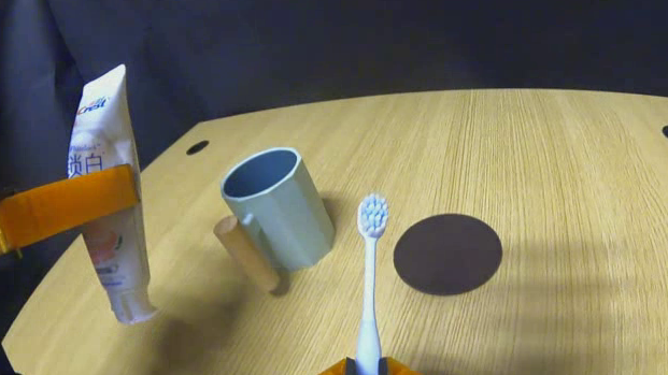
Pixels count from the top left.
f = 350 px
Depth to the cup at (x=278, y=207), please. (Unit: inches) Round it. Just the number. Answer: 10
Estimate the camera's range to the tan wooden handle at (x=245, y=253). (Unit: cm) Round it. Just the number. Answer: 23
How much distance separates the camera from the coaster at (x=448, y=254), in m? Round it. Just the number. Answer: 0.26
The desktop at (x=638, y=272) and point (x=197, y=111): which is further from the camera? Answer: point (x=197, y=111)
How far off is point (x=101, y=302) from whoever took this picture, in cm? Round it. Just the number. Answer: 35
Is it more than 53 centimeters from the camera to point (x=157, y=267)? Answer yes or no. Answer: no
